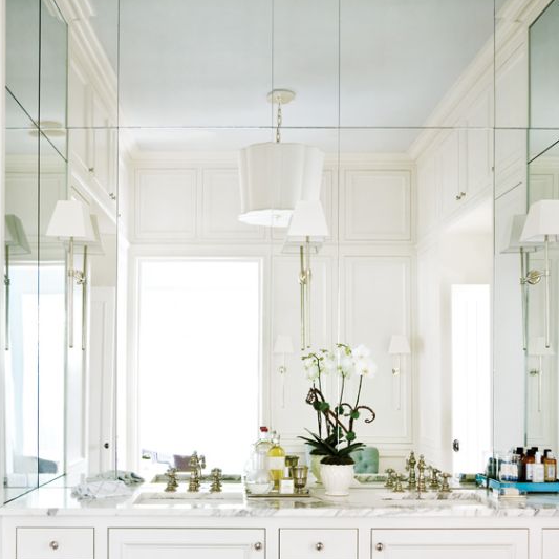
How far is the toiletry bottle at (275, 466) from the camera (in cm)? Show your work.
Endpoints: (275, 434), (274, 492)
True size ~ 23.0 cm
Size in the image = sqrt((275 - 274)**2 + (492 - 434)**2) = 58 px
Focal length ~ 840 px
Depth = focal length * true size / size in the image = 840 * 23.0 / 58 = 333.1 cm
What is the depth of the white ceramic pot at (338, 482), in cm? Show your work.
Endpoints: (336, 464), (336, 497)
True size ~ 13.0 cm
Size in the image = 497 - 464 = 33 px
Depth = focal length * true size / size in the image = 840 * 13.0 / 33 = 330.9 cm
